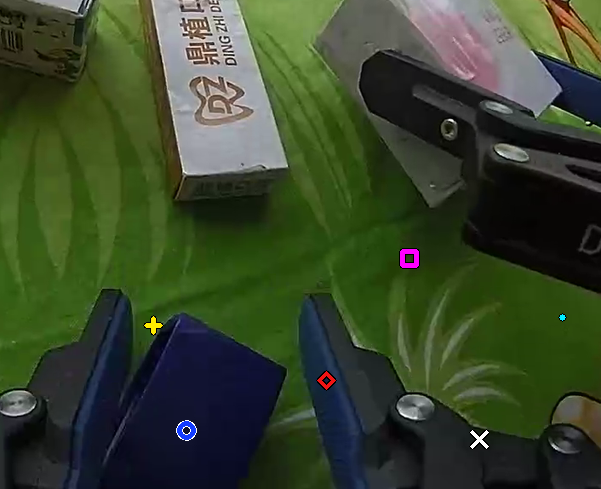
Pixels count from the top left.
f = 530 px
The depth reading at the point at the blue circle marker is 10 cm.
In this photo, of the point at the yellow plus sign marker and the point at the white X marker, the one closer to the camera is the point at the white X marker.
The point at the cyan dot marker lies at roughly 19 cm from the camera.
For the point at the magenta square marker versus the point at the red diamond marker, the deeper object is the point at the magenta square marker.
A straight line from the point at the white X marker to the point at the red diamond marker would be 3 cm long.
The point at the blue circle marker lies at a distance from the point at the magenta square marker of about 9 cm.
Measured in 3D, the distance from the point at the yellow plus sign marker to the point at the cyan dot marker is 15 cm.
